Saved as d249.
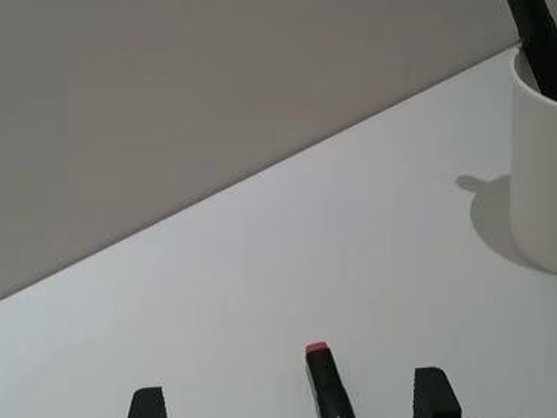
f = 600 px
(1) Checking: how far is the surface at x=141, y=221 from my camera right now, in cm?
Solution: 39 cm
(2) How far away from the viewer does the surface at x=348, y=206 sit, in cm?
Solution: 39 cm
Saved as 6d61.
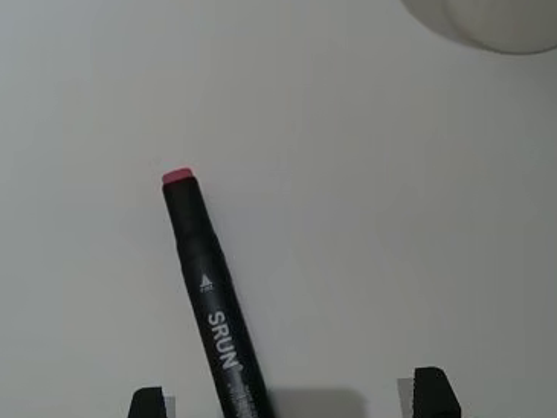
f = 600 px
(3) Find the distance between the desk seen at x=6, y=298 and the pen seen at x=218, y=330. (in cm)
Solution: 8 cm
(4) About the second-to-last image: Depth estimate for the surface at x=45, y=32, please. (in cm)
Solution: 30 cm
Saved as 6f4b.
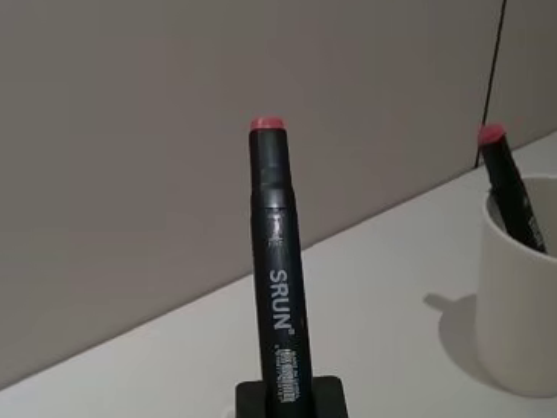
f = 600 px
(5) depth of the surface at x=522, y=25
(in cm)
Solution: 53 cm
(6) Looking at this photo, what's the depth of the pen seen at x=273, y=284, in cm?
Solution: 17 cm
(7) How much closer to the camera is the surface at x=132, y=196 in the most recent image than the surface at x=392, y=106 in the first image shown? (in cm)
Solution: 12 cm
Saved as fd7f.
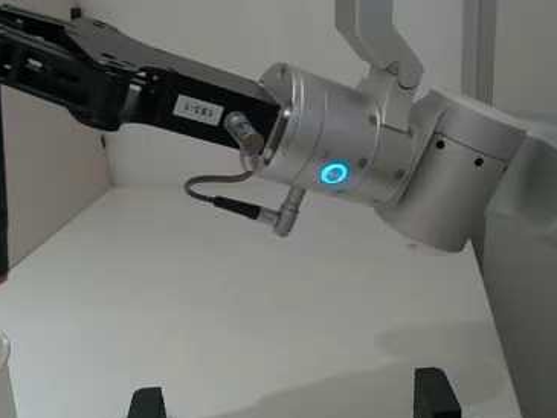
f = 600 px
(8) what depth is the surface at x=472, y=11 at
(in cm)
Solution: 71 cm
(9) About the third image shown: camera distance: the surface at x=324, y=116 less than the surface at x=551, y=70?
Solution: yes
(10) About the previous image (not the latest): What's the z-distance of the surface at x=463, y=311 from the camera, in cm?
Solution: 43 cm
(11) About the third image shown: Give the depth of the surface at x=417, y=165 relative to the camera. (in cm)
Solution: 53 cm
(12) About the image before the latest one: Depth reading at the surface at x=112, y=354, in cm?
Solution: 39 cm
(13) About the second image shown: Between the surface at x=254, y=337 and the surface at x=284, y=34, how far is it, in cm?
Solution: 13 cm
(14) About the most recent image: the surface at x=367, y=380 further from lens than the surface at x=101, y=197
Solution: no
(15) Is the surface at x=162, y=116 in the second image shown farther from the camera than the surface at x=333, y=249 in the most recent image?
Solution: no
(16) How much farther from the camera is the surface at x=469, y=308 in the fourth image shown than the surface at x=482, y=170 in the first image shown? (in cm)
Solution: 14 cm
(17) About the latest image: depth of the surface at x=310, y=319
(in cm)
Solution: 55 cm
